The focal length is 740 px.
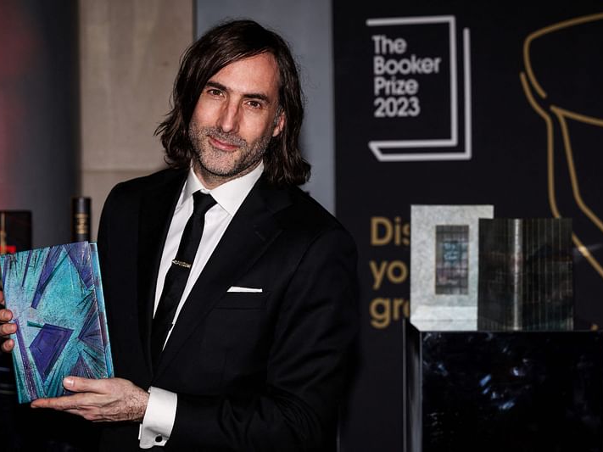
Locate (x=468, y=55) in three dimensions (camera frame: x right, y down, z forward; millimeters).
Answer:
(870, -888, 3847)

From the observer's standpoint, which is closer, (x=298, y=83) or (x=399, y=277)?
(x=298, y=83)

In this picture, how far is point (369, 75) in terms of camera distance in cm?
388

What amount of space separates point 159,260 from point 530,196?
96.7 inches

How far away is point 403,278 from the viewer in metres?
3.90

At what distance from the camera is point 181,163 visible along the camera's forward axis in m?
2.39

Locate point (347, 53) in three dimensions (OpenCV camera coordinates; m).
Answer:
(0.24, -0.92, 3.90)

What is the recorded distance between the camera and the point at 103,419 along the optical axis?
169 centimetres

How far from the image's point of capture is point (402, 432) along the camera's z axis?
391 cm

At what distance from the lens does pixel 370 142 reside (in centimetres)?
389

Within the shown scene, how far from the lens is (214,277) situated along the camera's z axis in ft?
6.14

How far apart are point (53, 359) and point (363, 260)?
2.33 meters

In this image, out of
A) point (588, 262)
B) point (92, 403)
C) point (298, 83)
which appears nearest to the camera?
point (92, 403)

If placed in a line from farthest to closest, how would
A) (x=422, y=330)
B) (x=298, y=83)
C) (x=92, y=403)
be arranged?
(x=422, y=330) → (x=298, y=83) → (x=92, y=403)

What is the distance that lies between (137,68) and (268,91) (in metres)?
2.26

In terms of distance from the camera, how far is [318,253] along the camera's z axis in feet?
6.32

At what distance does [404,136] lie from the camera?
3.88 meters

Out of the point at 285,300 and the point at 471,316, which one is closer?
the point at 285,300

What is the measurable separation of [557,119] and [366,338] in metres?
1.51

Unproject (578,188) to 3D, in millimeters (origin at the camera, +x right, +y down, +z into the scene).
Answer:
(1433, -193, 3831)

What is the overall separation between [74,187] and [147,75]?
0.75 m

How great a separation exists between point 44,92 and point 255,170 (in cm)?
226
